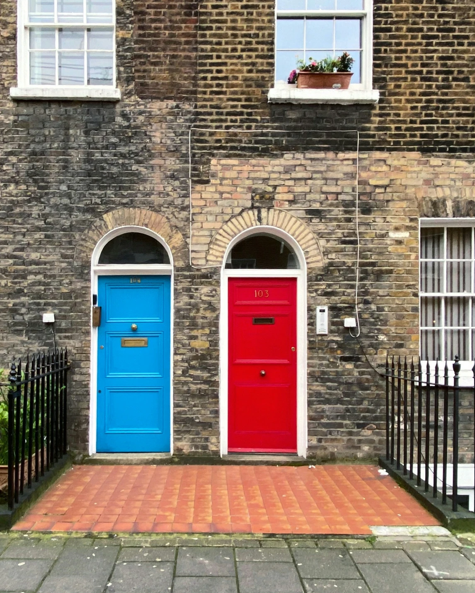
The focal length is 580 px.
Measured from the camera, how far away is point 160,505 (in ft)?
17.6

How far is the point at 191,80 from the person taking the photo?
6869 mm

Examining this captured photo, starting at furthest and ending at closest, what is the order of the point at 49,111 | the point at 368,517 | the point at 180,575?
the point at 49,111, the point at 368,517, the point at 180,575

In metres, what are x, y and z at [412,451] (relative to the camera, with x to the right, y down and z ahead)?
(1.77, 1.58, 6.11)

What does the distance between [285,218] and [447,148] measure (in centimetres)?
214

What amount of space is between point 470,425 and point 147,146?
16.5 feet

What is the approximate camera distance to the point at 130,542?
4611 millimetres

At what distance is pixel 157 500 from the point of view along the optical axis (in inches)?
218

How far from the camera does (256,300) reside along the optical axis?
711 cm

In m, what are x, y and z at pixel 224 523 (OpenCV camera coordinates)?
(-0.12, 1.91, 4.97)

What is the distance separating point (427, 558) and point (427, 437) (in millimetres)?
1204

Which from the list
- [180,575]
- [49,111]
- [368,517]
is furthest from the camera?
[49,111]

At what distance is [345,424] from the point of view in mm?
6982

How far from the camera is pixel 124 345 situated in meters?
7.00

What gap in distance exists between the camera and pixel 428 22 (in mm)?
7052

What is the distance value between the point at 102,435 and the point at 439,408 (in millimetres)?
4079

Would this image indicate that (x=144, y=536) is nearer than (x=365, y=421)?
Yes

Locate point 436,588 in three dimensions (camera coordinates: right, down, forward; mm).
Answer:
(1324, 1950, 4058)

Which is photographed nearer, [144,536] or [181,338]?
[144,536]

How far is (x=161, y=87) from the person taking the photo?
6840mm

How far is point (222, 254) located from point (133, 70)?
2.47m

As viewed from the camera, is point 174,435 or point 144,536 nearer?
point 144,536

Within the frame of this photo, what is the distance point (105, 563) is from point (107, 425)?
2.85 metres
